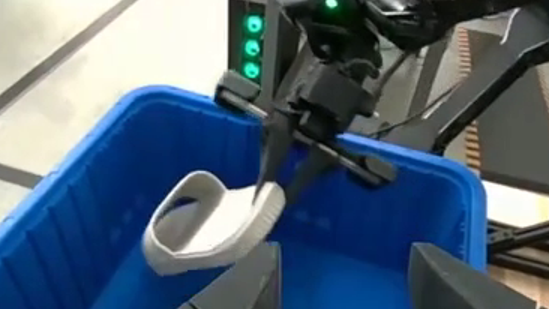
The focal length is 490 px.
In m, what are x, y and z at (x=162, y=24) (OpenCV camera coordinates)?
(-0.644, -0.751, 2.932)

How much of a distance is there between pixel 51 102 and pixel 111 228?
1.932 meters

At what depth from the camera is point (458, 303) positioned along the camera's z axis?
7.6cm

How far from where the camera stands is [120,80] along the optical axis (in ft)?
8.206

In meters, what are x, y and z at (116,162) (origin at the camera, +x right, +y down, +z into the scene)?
(-0.184, 0.010, 0.583)

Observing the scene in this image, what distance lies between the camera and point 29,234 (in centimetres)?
45.9

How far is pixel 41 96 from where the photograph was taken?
7.694 ft

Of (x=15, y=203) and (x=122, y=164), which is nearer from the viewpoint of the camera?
(x=122, y=164)

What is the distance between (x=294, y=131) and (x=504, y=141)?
7.480 feet

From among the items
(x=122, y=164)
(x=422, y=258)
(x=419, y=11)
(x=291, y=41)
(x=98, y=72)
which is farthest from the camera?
(x=98, y=72)

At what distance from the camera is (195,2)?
317.7cm

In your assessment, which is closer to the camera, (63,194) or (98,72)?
(63,194)

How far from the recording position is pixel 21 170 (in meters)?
1.979

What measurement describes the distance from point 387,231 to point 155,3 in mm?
2843

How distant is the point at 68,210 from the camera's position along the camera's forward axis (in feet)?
1.675

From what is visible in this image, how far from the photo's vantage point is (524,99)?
2.708 meters

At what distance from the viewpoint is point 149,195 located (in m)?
0.680

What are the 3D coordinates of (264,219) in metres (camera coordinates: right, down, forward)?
(-0.008, 0.059, 0.436)

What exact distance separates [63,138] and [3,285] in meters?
1.830

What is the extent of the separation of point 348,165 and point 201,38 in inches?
100.31

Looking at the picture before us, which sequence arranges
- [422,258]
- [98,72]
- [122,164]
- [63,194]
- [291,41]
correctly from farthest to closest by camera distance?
[98,72]
[291,41]
[122,164]
[63,194]
[422,258]

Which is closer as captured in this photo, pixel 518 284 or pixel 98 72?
pixel 518 284

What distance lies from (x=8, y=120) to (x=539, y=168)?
2449 mm
